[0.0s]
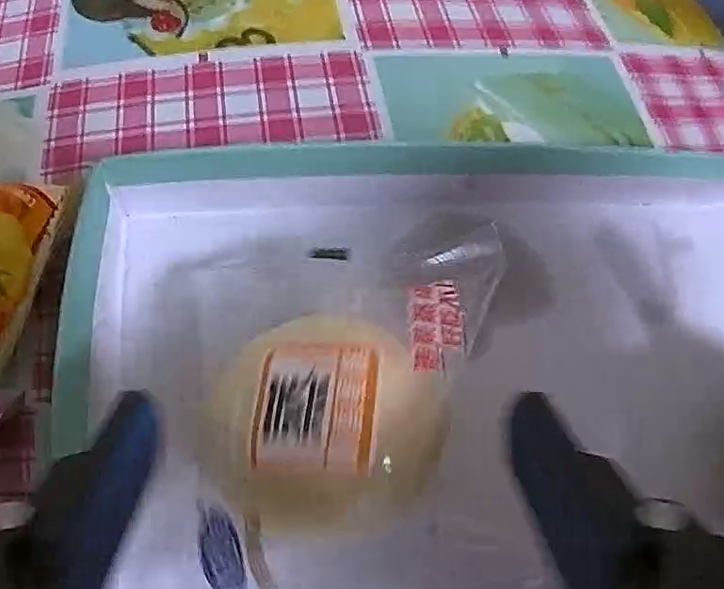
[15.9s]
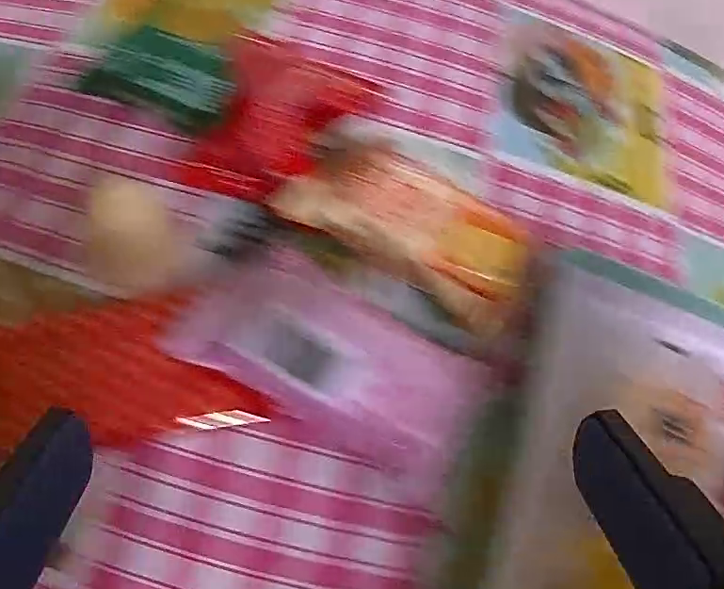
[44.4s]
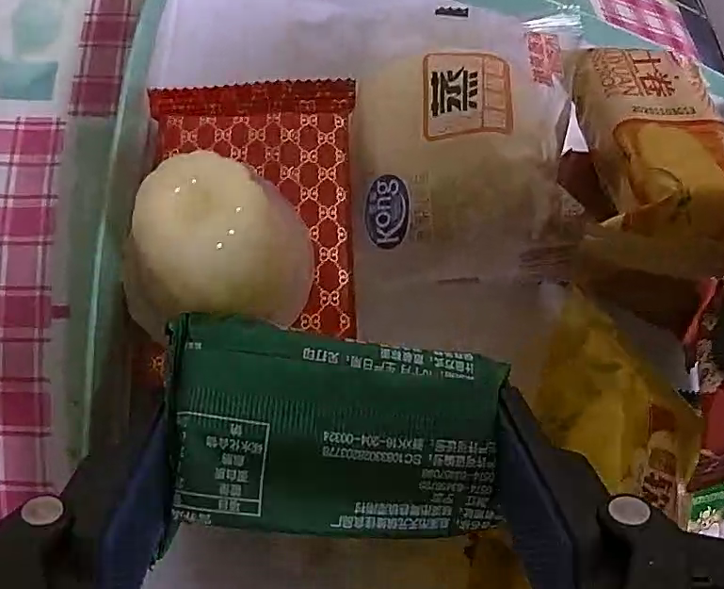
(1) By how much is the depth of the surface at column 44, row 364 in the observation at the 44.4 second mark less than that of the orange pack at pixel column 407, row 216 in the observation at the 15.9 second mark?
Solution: 87 mm.
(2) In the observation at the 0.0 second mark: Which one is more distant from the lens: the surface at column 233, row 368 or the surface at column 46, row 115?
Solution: The surface at column 46, row 115.
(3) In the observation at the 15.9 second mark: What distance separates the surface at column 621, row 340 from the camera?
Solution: About 258 mm.
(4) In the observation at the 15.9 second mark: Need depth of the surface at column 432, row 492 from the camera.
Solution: About 218 mm.
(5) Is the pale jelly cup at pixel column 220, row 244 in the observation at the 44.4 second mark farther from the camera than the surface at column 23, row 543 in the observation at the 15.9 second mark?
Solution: Yep.
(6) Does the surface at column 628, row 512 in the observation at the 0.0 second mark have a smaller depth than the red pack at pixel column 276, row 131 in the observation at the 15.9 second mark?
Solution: Yep.
